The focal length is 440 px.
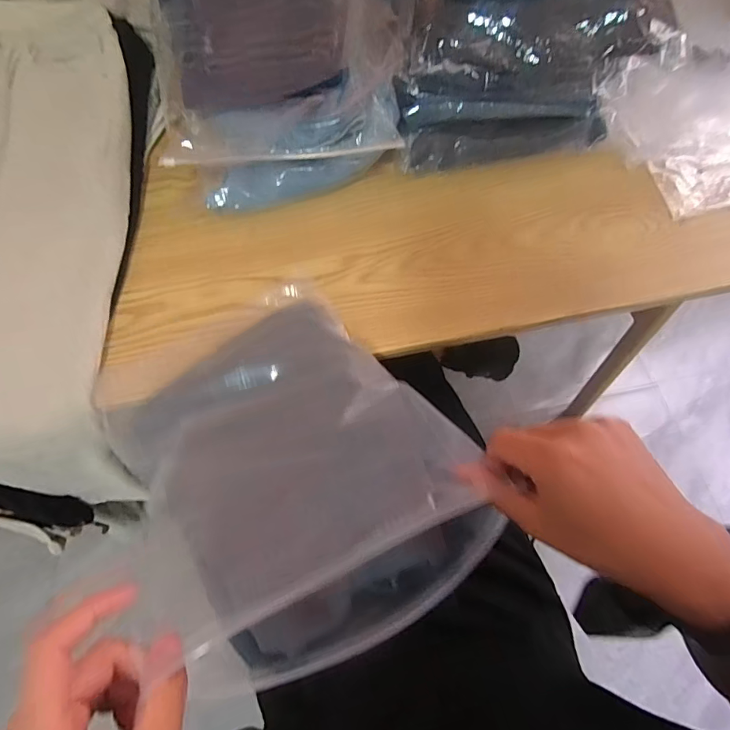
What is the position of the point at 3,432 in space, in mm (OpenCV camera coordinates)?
(-354, 66, 433)

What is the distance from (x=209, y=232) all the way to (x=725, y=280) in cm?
62.8

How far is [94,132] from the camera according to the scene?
0.570 m

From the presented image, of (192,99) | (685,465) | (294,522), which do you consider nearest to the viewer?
(294,522)

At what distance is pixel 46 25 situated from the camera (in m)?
0.606

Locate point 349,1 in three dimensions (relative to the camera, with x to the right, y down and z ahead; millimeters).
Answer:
(-20, -462, 561)

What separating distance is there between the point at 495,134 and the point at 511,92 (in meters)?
0.052

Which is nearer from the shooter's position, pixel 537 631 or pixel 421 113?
pixel 537 631

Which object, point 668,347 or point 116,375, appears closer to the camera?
point 116,375

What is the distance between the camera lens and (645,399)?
4.089 ft

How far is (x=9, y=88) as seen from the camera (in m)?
0.579

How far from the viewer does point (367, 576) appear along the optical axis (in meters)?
0.302

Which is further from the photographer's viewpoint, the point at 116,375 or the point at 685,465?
the point at 685,465

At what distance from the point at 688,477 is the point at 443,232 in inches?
43.76

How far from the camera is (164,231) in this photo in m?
0.552

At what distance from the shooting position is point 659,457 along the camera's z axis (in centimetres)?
121.1

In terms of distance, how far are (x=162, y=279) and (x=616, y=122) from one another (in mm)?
599

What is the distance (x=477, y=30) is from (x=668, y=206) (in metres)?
0.309

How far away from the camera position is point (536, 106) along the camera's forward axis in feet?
1.742

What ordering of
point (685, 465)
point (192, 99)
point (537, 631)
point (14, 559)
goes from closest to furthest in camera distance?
point (537, 631), point (192, 99), point (685, 465), point (14, 559)

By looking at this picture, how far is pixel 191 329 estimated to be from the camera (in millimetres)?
490

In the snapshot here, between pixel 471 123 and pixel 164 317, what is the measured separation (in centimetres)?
43.5

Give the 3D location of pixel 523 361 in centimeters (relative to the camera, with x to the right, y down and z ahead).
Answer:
(44.7, -1.1, 124.9)
